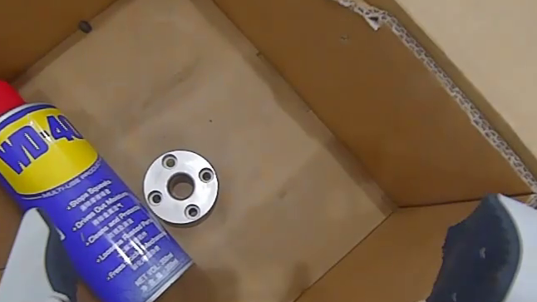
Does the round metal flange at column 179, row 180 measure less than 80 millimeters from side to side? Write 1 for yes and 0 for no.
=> 1
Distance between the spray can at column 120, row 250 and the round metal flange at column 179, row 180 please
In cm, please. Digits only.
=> 7.9
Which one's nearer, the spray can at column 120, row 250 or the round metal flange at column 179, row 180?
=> spray can
